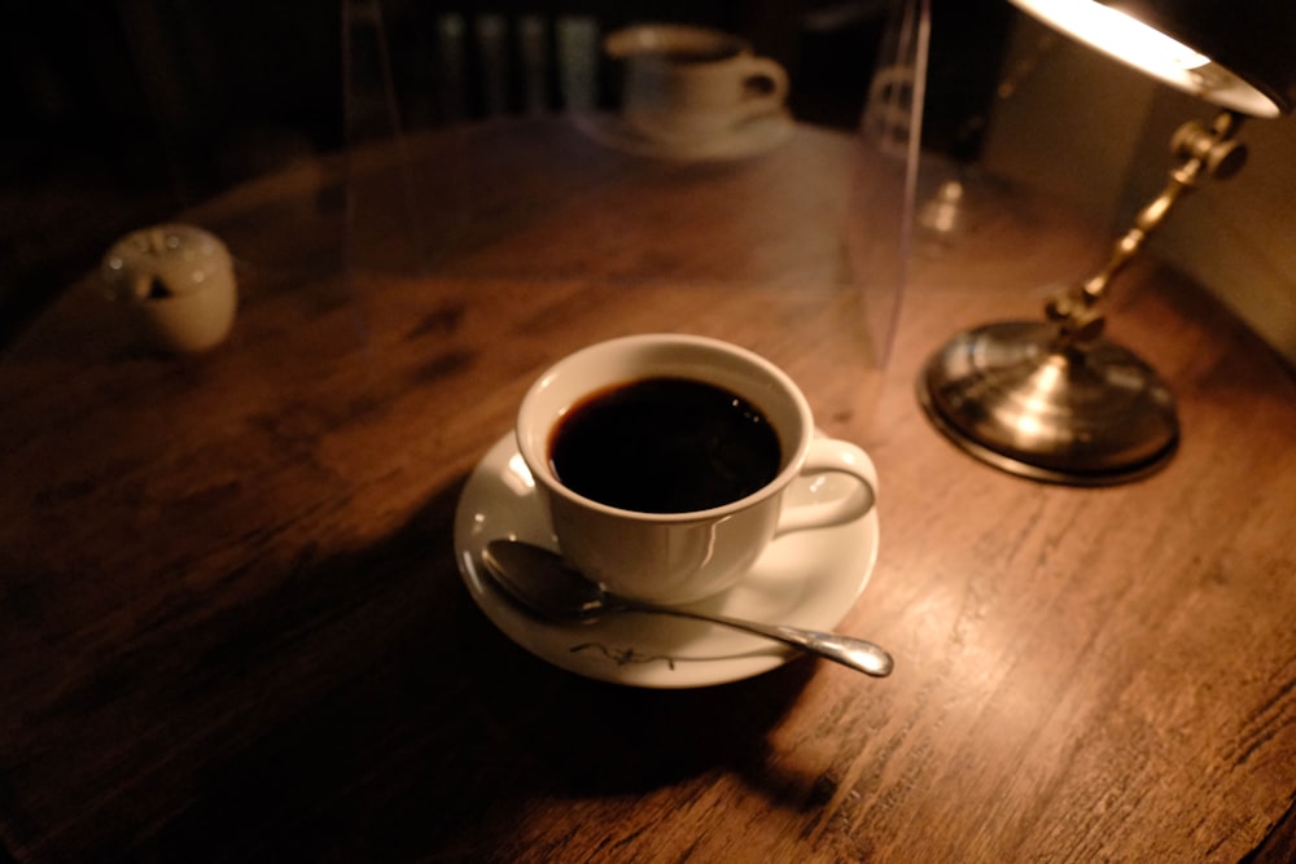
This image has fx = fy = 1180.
Not the length, the width: how wide is the white ceramic cup at [692, 534]? Answer: 110 millimetres.
The white ceramic cup at [692, 534] is how far from the camera? Answer: 342 millimetres.
Find the distance between the silver spoon at [587, 602] and the camera. Answer: 371 millimetres.
